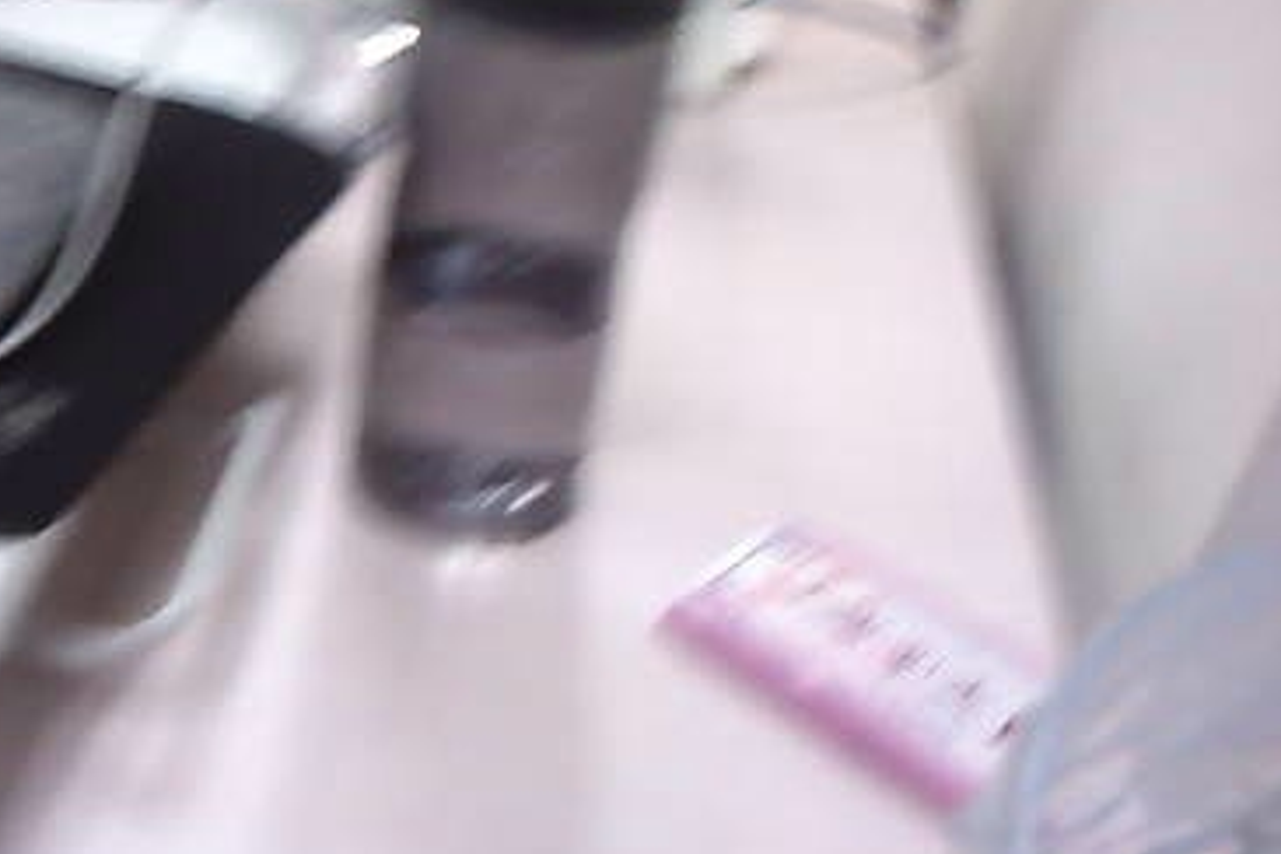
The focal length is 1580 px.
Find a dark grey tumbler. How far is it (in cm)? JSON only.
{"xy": [537, 173], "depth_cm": 39.2}
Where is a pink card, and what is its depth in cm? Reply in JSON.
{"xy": [869, 663], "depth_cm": 41.4}
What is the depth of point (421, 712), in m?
0.392
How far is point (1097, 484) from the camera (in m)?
0.533
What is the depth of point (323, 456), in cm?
47.6
